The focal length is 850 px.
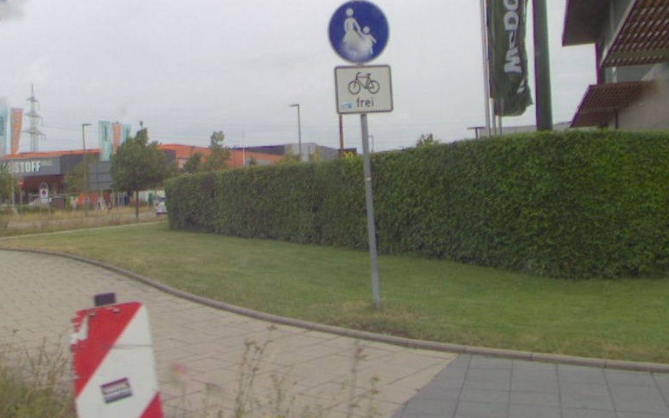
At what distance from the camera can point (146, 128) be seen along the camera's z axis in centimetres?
4496

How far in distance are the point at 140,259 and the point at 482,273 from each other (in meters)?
5.75

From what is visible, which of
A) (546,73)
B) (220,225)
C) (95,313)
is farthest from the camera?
(546,73)

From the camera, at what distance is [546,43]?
5595cm

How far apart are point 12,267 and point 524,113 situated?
20.6m

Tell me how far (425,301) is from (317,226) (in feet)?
24.5

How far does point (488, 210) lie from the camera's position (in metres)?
11.6

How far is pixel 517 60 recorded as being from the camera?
24.0 m

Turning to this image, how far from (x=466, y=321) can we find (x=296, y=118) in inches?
93.3

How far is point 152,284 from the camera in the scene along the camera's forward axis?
10.9 m

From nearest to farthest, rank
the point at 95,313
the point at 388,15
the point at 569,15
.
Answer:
1. the point at 388,15
2. the point at 95,313
3. the point at 569,15

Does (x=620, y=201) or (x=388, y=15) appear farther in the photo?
(x=620, y=201)

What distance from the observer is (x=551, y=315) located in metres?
8.15

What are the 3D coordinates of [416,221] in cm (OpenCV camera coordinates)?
(120, 16, 1328)

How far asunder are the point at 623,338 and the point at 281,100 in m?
3.56

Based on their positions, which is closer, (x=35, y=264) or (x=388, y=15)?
(x=388, y=15)

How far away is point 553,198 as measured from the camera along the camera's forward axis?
1065cm

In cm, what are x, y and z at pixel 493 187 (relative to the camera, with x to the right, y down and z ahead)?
(202, -27, 1146)

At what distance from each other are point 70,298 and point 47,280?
2175 millimetres

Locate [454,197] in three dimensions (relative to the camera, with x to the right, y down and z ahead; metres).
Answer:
(1.63, -0.16, 12.25)

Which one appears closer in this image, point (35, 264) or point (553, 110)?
point (35, 264)

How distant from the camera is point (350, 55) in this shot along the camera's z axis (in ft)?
26.7

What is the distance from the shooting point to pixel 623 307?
8620 mm
